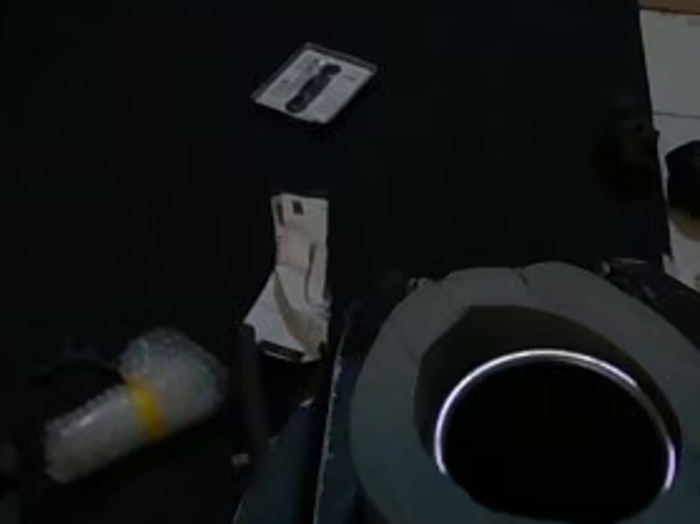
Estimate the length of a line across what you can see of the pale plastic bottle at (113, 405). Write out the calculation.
True size ~ 14.8 cm
Edges: (46, 437), (212, 359)
Size in pixels = sqrt((212 - 46)**2 + (437 - 359)**2) = 183 px
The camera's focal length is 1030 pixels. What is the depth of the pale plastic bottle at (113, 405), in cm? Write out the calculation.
Distance from the camera = focal length * true size / size in pixels = 1030 * 14.8 / 183 = 83.3 cm
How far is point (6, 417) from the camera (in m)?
0.894
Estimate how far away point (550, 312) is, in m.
0.074
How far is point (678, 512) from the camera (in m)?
0.063
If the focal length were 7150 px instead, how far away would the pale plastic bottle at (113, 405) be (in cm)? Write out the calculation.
Distance from the camera = focal length * true size / size in pixels = 7150 * 14.8 / 183 = 578.3 cm
